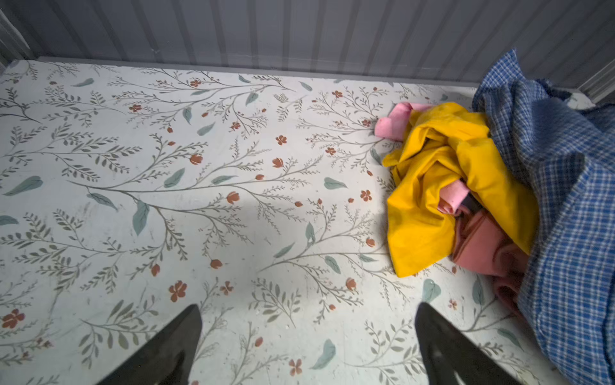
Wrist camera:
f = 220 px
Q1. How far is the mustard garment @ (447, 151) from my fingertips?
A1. About 245 mm.

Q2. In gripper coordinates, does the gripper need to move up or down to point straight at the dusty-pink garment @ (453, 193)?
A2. Down.

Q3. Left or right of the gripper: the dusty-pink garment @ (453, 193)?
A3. Right.

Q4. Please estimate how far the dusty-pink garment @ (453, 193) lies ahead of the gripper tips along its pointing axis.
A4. About 158 mm.

